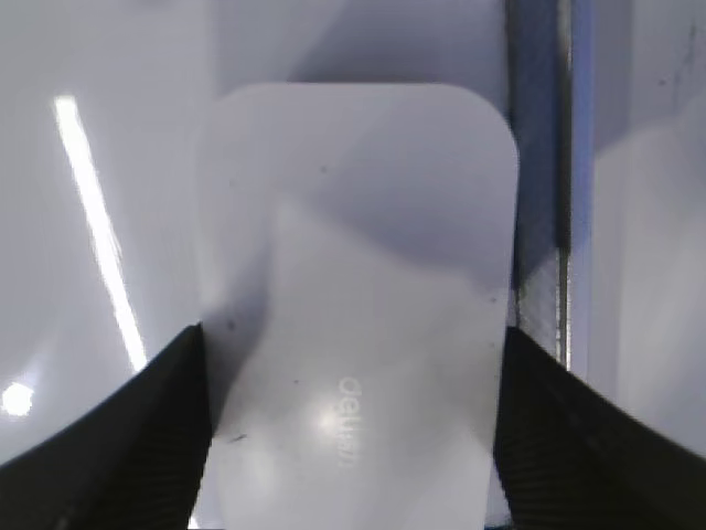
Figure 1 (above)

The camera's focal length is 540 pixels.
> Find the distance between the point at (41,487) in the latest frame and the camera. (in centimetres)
Roughly 6.5 centimetres.
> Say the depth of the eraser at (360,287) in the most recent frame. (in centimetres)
Roughly 10.4 centimetres.
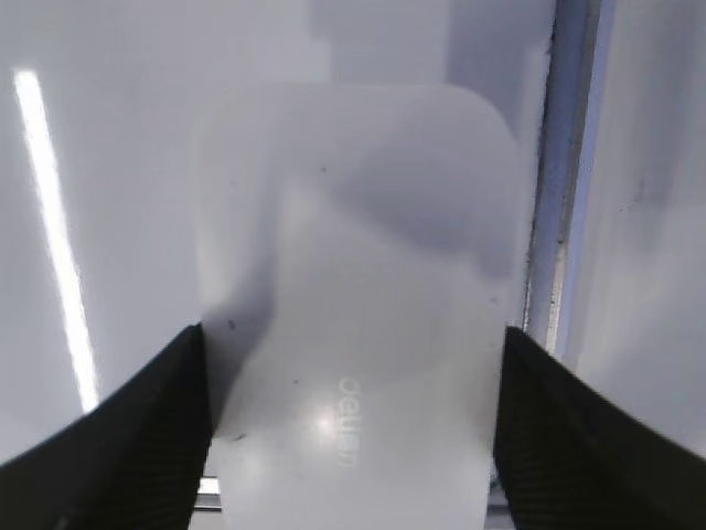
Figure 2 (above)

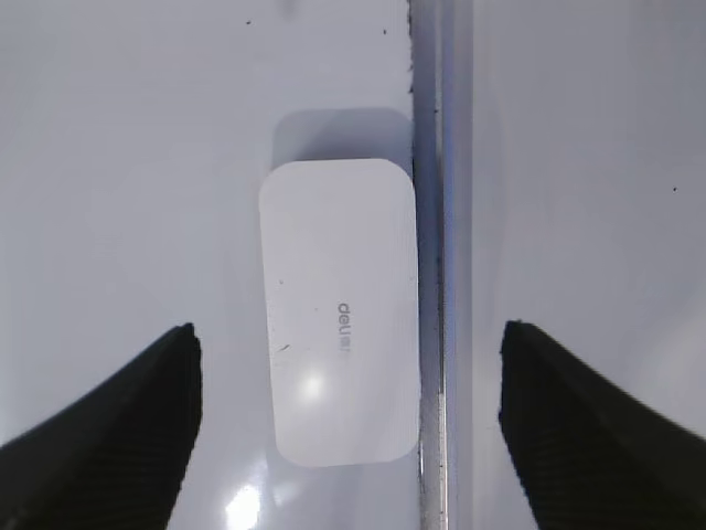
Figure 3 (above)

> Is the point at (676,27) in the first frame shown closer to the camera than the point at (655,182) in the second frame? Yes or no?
Yes.
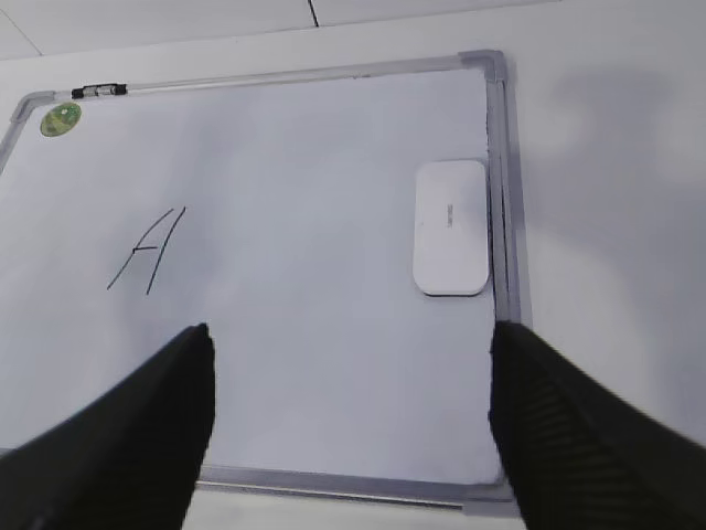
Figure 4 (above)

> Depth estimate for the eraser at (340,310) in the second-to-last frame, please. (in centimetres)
Roughly 24.0 centimetres.
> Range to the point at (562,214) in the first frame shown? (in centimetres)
Roughly 14.2 centimetres.
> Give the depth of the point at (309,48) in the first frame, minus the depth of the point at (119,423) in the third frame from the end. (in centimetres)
5.5 centimetres.
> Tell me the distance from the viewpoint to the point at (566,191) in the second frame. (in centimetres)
Roughly 21.2 centimetres.
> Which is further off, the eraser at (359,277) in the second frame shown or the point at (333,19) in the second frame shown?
The point at (333,19) in the second frame shown.
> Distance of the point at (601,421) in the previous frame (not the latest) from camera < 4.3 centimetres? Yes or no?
No.
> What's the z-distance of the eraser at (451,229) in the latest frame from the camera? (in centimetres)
Roughly 46.4 centimetres.
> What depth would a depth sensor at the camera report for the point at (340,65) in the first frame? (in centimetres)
Roughly 13.6 centimetres.
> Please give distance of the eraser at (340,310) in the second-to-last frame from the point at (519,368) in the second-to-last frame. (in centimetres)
Roughly 13.8 centimetres.
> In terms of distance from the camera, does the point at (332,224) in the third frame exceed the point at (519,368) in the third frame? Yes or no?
Yes.
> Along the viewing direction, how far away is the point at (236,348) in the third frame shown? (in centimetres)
Roughly 25.6 centimetres.
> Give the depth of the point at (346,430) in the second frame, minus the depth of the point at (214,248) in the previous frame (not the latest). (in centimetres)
-13.3 centimetres.
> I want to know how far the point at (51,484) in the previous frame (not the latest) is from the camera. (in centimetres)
Roughly 6.5 centimetres.
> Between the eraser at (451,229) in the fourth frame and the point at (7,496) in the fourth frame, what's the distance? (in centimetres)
Roughly 42.2 centimetres.
